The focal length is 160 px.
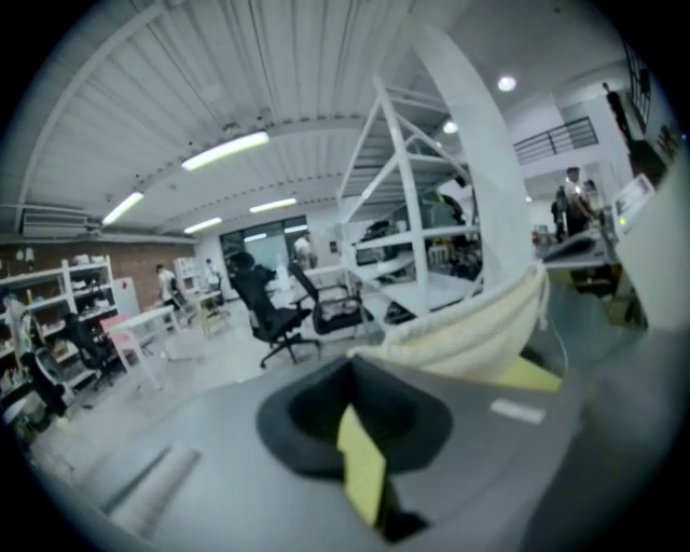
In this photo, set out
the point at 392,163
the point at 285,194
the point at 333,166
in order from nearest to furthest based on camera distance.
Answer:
the point at 392,163 → the point at 333,166 → the point at 285,194

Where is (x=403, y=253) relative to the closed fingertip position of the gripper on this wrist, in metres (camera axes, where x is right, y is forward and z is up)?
(0.519, 1.322, 0.269)

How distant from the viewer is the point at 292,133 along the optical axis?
5.478 feet

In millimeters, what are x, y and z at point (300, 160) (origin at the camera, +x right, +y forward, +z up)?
(-899, 2681, 2284)

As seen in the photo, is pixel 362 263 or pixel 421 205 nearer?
pixel 421 205

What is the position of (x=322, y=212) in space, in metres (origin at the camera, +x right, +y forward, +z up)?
(-0.769, 5.035, 2.103)

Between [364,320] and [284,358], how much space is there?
3.538ft

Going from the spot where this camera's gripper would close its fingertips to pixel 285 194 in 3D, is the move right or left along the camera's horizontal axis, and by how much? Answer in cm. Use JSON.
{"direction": "left", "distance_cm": 162.4}

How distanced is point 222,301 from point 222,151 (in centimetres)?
343.0

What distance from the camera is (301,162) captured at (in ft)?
9.076

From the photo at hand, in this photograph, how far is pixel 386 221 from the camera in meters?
1.852

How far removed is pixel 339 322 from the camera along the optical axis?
127.8 centimetres

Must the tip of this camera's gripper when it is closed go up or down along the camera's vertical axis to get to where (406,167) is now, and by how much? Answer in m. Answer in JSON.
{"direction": "up", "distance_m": 0.591}

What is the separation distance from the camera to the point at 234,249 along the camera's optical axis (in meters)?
4.583

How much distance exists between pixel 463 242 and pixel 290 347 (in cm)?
455.8

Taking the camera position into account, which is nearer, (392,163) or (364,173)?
(392,163)

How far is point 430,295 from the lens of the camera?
988 millimetres

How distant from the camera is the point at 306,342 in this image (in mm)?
1701

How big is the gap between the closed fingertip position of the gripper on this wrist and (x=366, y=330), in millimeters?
1247

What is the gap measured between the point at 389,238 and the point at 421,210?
27.2 centimetres

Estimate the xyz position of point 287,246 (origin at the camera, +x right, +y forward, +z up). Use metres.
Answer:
(-1.916, 5.013, 1.003)

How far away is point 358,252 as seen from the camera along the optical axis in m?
5.381

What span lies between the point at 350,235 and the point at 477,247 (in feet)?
12.182

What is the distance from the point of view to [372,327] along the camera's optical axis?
195.9 cm

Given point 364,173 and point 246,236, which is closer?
point 364,173

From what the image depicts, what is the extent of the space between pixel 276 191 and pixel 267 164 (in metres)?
1.062

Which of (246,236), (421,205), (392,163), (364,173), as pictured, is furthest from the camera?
(246,236)
